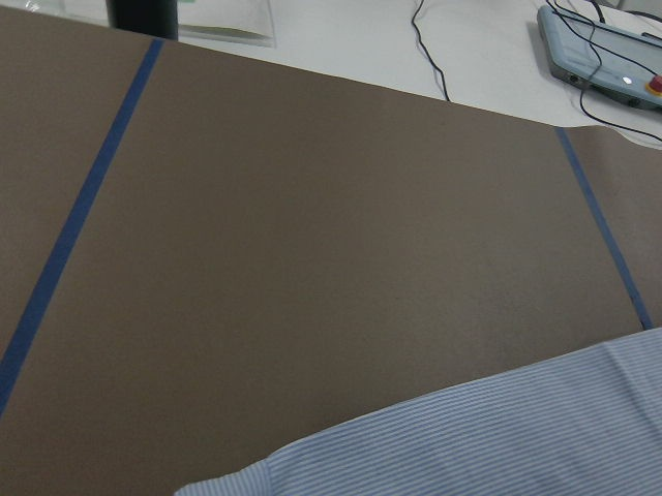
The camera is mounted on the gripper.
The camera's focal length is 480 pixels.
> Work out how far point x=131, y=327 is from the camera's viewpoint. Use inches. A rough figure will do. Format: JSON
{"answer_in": 10}
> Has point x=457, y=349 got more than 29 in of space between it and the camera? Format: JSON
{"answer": false}
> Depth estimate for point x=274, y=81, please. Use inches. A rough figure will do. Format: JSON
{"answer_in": 17}
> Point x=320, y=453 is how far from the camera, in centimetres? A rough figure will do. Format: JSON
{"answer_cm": 24}
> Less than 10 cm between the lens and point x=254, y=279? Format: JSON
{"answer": false}
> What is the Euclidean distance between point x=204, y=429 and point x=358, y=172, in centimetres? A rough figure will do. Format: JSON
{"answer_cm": 23}
